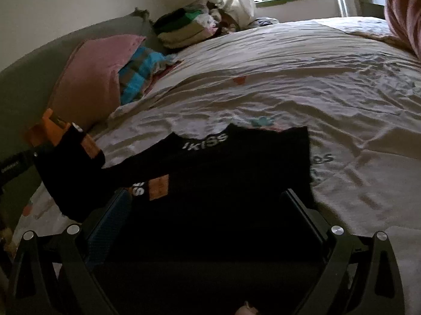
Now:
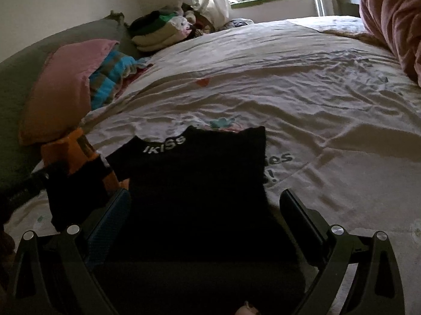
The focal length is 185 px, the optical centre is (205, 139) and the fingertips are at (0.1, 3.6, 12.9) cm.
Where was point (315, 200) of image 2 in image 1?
[355, 199]
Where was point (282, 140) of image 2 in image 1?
[323, 140]
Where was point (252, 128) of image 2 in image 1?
[294, 128]
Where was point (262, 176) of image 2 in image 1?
[309, 175]
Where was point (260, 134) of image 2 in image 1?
[303, 134]
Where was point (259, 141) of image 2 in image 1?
[303, 141]
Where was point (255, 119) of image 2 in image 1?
[296, 119]
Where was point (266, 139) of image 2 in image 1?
[309, 139]
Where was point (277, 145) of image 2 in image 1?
[319, 145]
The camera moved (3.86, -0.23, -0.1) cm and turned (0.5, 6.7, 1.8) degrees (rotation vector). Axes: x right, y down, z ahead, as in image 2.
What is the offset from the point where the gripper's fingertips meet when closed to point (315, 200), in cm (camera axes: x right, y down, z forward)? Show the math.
Match in image 1: (355, 199)
Lens distortion: too large to triangulate
Estimated depth ≈ 18.6 cm
Right of the camera ≈ 13.3 cm
Down from the camera ≈ 7.4 cm
From the fingertips = (right, down, depth) − fingertips = (13.3, 7.4, 18.6) − (0.1, 3.6, 12.9) = (13.2, 3.8, 5.7) cm
Between the fingers? no
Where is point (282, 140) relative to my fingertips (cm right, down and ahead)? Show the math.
Match in image 1: (323, 140)
Lens distortion: too large to triangulate
Estimated depth ≈ 28.0 cm
Right of the camera ≈ 12.4 cm
Down from the camera ≈ 0.1 cm
From the fingertips = (right, down, depth) − fingertips = (12.4, 0.1, 28.0) − (0.1, 3.6, 12.9) = (12.3, -3.5, 15.1) cm
Between the fingers? no
